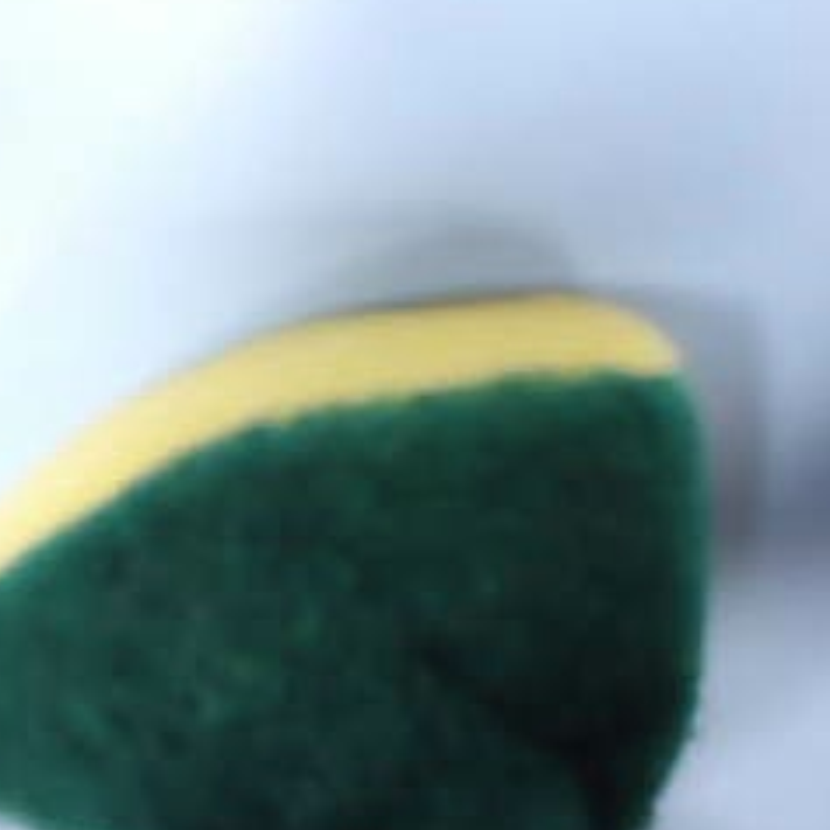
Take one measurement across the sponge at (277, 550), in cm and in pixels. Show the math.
Real size: about 5.9 cm
Opposite edges: (60, 452), (682, 734)
Size in pixels = sqrt((682 - 60)^2 + (734 - 452)^2) = 683 px
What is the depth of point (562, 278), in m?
0.13
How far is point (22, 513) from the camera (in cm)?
13.9
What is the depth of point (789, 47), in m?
0.12
